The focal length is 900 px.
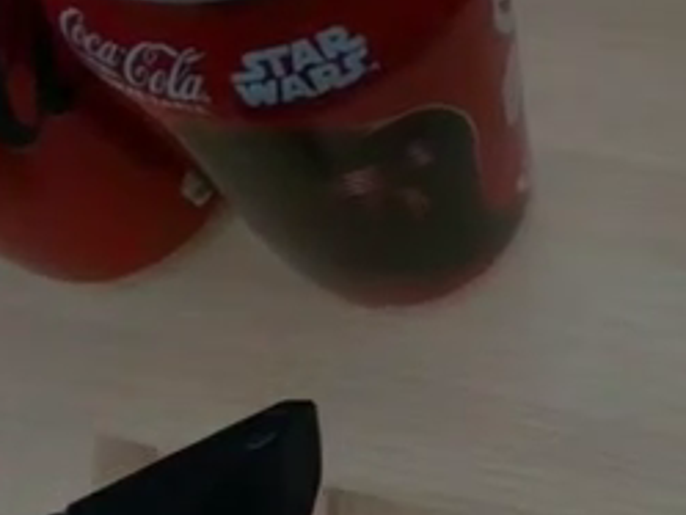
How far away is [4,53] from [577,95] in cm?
13.1

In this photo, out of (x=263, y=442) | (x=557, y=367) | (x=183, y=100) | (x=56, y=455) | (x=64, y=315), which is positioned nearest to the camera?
(x=263, y=442)

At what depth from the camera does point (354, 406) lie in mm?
215

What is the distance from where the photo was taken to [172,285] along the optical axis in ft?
0.770

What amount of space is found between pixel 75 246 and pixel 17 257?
1.5 centimetres

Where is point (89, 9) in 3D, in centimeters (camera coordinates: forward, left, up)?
(11.7, 2.9, 2.9)

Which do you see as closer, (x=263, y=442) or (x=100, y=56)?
(x=263, y=442)

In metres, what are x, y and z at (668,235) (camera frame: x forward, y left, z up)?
(0.209, -0.079, 0.006)

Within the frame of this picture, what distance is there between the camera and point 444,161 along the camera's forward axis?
0.148 m

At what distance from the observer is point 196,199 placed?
0.748 feet

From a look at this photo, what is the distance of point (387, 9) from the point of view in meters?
0.112

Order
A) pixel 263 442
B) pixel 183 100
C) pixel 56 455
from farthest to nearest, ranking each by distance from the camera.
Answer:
pixel 56 455 → pixel 183 100 → pixel 263 442

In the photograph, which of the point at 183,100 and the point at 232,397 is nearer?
the point at 183,100

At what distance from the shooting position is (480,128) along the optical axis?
150 mm

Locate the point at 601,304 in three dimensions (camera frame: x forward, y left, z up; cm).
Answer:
(20.8, -6.2, -1.1)

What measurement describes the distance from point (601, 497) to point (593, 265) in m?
0.056

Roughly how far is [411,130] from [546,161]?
0.097 m

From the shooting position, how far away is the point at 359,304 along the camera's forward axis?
22.1cm

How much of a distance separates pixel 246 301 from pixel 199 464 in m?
0.139

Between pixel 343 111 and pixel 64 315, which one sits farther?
pixel 64 315

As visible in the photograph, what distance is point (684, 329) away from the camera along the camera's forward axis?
0.201 m

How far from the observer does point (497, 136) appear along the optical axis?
0.159 meters

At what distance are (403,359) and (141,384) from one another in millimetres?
63
